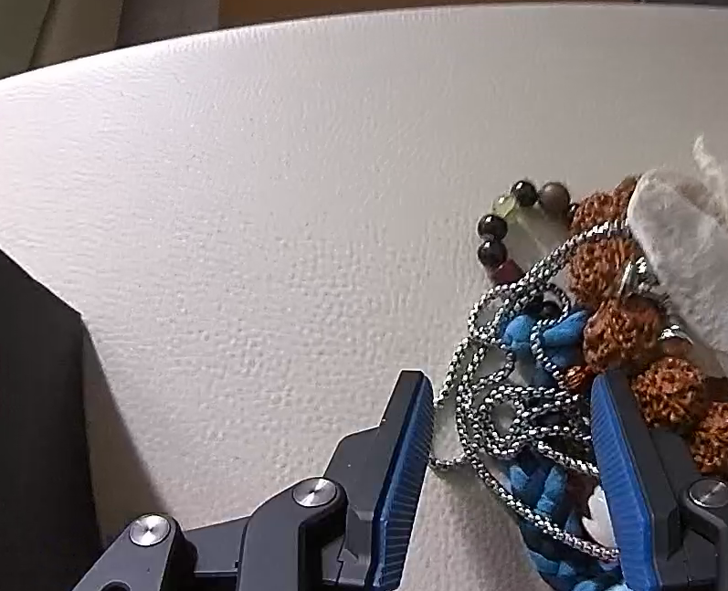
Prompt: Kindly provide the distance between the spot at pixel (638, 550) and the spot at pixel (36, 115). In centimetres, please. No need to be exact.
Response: 21 cm

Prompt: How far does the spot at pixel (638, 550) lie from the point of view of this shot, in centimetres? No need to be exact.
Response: 7 cm

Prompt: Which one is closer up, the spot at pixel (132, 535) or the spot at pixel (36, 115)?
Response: the spot at pixel (132, 535)

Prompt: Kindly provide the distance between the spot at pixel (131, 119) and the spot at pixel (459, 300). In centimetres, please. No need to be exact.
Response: 12 cm

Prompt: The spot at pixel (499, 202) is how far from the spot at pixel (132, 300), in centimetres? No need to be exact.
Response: 11 cm

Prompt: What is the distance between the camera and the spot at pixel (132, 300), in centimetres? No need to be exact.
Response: 15 cm

